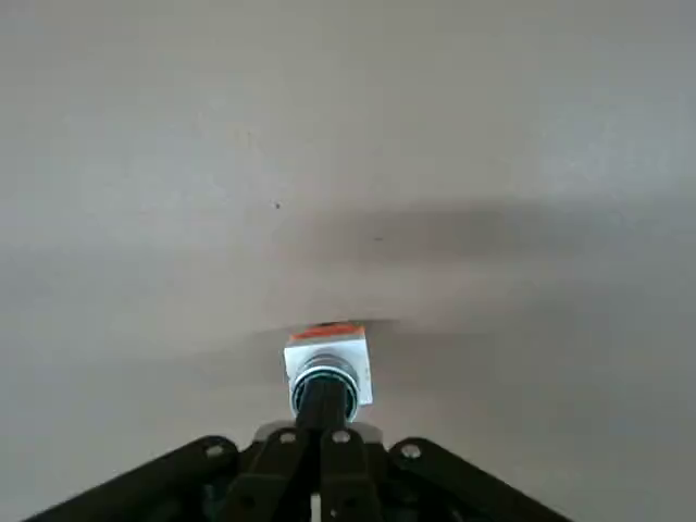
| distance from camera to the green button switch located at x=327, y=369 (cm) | 17 |
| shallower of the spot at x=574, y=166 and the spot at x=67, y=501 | spot at x=67, y=501 |
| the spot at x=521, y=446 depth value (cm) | 24 |
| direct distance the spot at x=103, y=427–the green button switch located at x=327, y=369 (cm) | 15 |
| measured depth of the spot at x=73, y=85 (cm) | 21 |
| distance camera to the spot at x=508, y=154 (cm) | 21 |
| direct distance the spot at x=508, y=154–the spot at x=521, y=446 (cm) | 16 |
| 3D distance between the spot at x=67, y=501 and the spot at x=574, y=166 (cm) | 24 |
